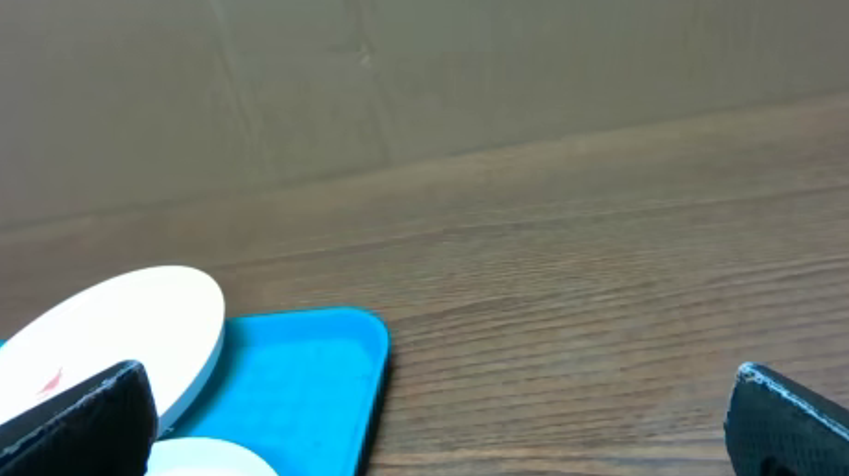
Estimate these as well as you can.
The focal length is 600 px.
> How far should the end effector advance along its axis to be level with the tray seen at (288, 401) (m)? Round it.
About 0.20 m.
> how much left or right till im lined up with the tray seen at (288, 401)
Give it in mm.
91 mm left.
